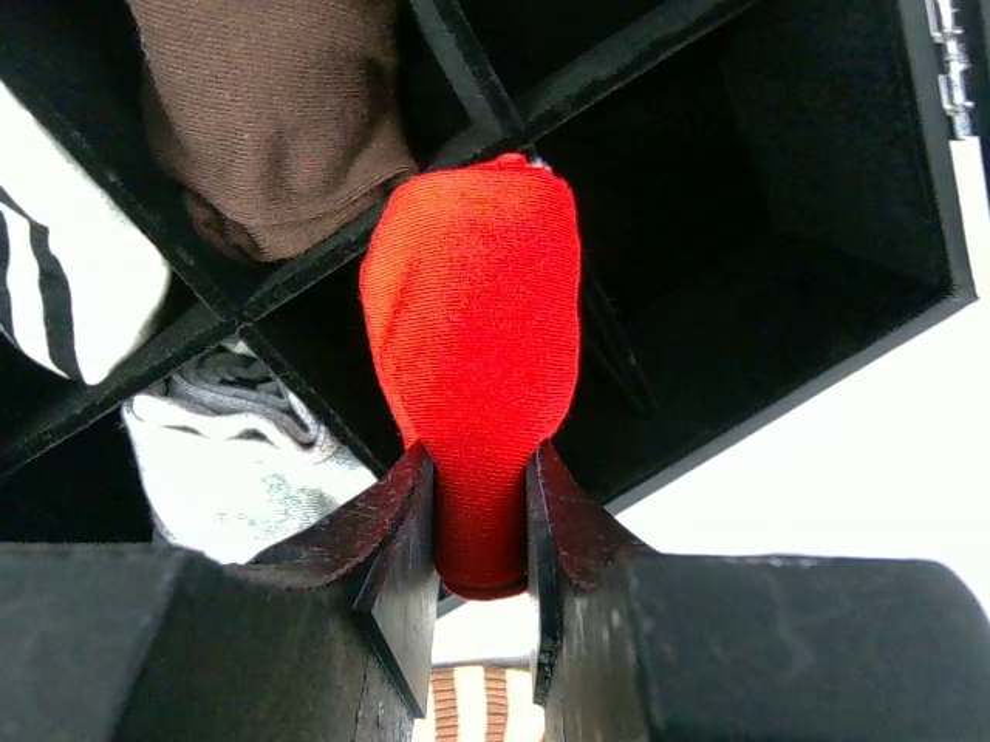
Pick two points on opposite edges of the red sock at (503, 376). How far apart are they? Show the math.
True size ≈ 4.0 cm
Edges: (378, 376), (577, 376)
Size in the image = 577 - 378 = 199 px
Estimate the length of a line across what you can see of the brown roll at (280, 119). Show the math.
True size ≈ 6.0 cm
Edges: (148, 137), (395, 105)
Size in the image = √((395 - 148)² + (137 - 105)²) = 249 px
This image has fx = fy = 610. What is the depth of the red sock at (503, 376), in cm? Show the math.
Distance = focal length × true size / size in the image = 610 × 4.0 / 199 = 12.3 cm
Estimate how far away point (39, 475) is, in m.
0.15
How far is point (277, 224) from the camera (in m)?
0.14
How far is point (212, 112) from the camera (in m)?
0.13
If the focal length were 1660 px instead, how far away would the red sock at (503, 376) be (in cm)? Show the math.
Distance = focal length × true size / size in the image = 1660 × 4.0 / 199 = 33.4 cm
